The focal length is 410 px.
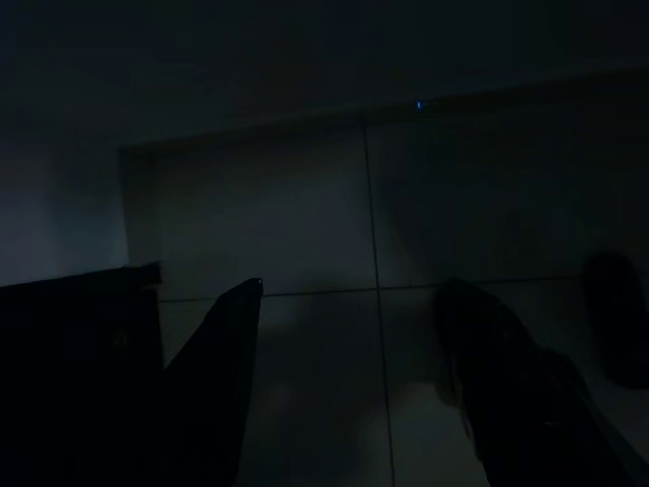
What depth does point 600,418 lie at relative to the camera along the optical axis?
0.198 ft

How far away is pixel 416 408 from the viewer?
0.661m

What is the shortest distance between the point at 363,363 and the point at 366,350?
23 mm

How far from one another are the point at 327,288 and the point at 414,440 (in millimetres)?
288

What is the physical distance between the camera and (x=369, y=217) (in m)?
0.659

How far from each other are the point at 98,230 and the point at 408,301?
48.1cm

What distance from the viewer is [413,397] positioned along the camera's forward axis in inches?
26.02

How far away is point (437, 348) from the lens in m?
0.648

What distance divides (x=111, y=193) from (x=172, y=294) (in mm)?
227

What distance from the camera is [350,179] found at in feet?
2.174

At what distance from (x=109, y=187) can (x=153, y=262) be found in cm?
16.7

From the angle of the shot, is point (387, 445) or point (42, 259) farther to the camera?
point (387, 445)

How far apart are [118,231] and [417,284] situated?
0.476m

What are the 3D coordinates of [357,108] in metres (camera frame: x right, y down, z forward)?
(0.046, -0.192, 0.575)

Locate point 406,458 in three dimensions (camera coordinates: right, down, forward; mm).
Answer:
(134, 354, 670)

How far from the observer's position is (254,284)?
10.2 centimetres

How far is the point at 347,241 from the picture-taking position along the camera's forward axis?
670mm

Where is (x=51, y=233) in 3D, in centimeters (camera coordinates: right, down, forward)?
(-34.6, -1.3, 50.9)

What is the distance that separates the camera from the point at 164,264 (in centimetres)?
76.0
